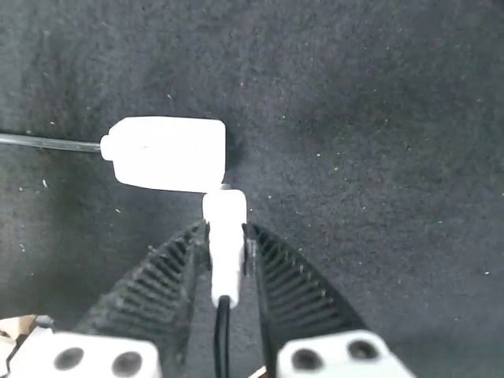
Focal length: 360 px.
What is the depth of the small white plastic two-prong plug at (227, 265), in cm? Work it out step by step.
Real span ≈ 3.9 cm
Edges: (223, 189), (230, 307)
Span in the image = √((230 − 223)² + (307 − 189)²) = 118 px
Distance from the camera = focal length × real span / span in the image = 360 × 3.9 / 118 = 11.9 cm
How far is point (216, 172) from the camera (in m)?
0.15
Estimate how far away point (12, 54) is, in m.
0.16
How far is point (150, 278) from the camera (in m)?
0.10
